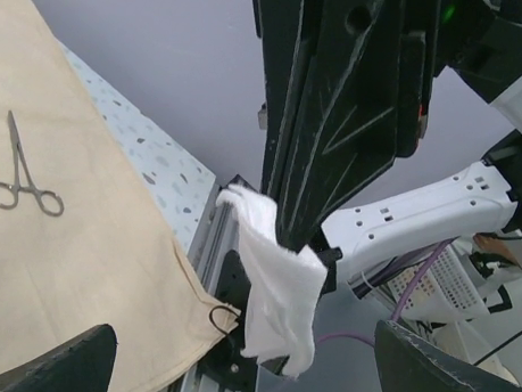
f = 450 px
Query: Along the gripper's pointing direction, how far is the fingertip plane from the cloth seen at (8, 284)? Roughly is fine.
Result: 13cm
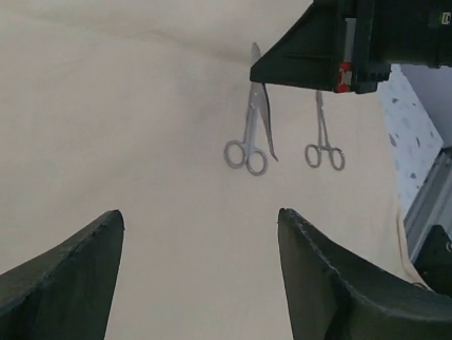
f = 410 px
Query: Along the gripper's pointing direction, how far is the fingertip plane from the thin silver instrument seen at (257, 104)? Roughly is fine.
Result: 25cm
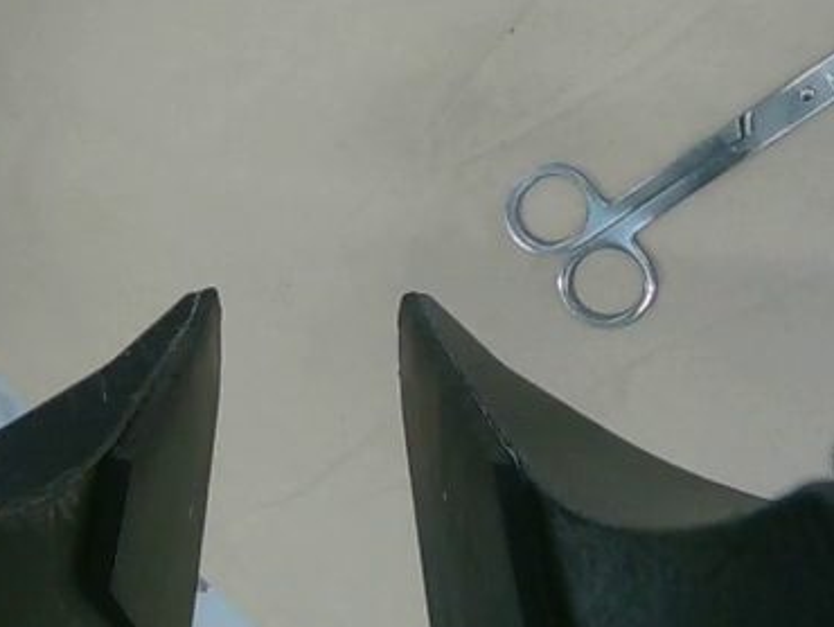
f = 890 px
Query: Along the gripper's pointing direction, how far is the fingertip plane from the scissors seen at (609, 226)? Roughly is fine.
Result: 8cm
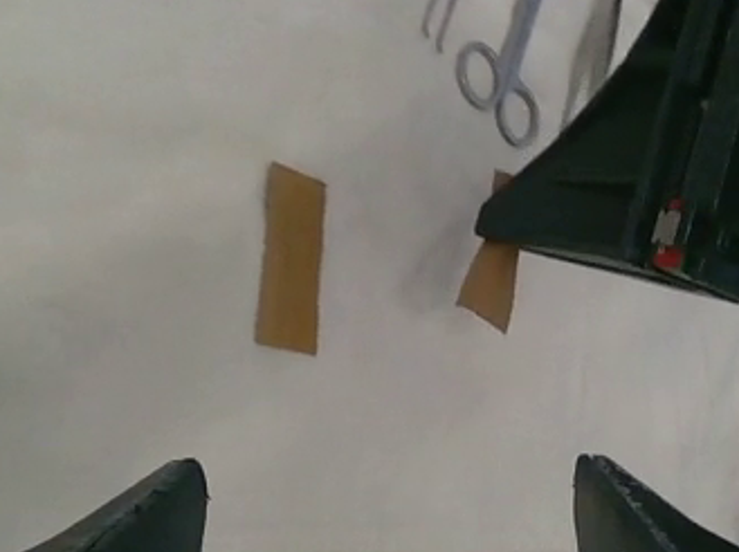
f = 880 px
Query: Along the gripper's pointing direction, how far is the fingertip plane from the cloth seen at (28, 23)? Roughly is fine.
Result: 13cm
